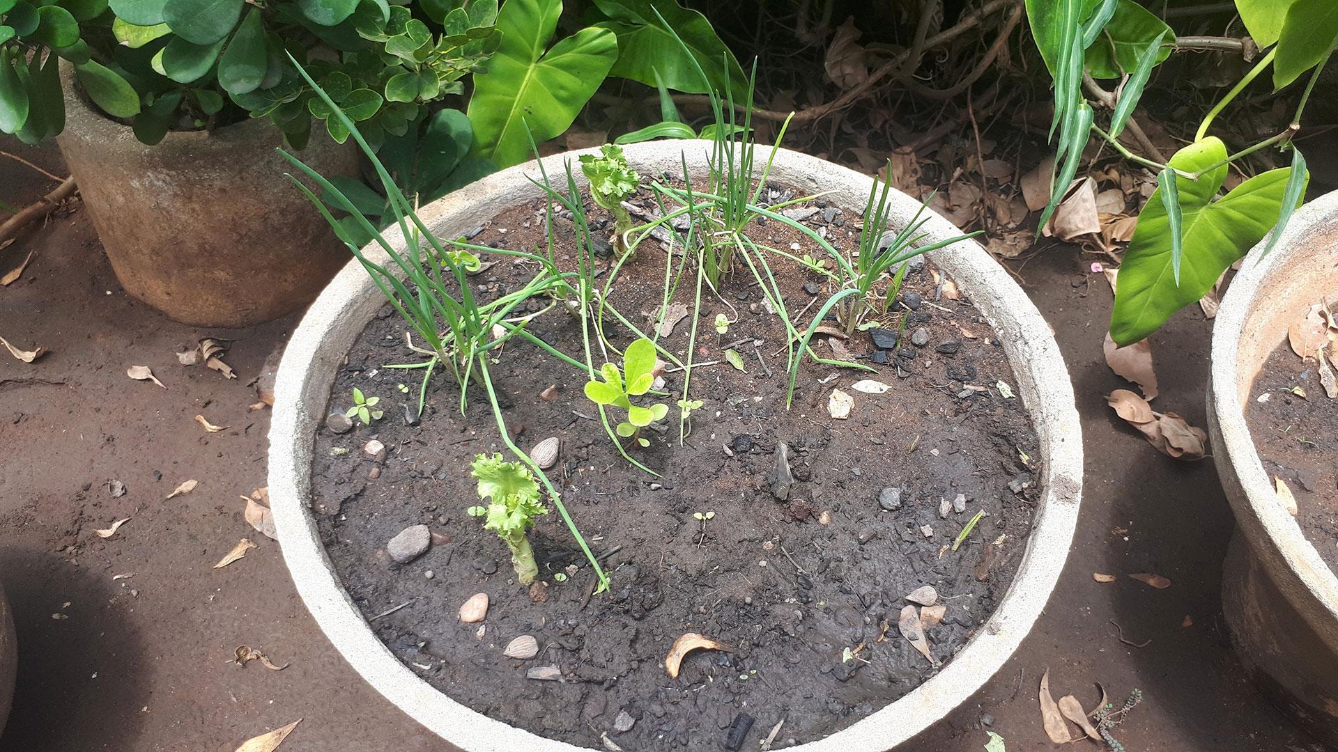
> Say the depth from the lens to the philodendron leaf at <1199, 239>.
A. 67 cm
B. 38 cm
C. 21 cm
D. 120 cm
A.
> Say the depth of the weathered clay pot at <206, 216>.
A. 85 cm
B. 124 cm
A.
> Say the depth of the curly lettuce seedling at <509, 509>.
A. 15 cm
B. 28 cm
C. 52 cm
C.
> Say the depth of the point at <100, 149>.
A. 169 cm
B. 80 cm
B.
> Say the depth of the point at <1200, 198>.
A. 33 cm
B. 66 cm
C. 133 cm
B.
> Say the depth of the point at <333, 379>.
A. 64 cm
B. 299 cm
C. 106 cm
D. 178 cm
A.
